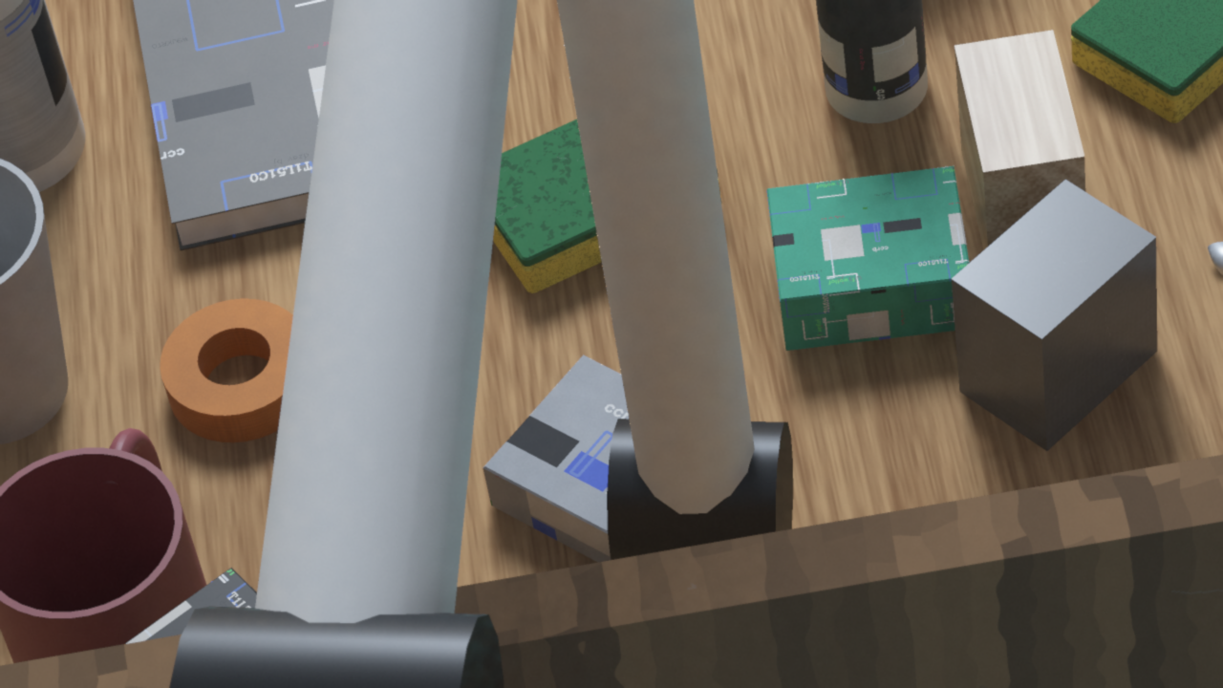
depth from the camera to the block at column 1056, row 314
~1.64 m
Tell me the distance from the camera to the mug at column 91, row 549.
~1.65 m
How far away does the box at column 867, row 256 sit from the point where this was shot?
~1.72 m
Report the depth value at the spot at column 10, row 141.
~1.82 m
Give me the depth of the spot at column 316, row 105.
~1.84 m
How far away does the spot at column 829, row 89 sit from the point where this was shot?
~1.82 m
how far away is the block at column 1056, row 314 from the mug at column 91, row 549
~0.40 m
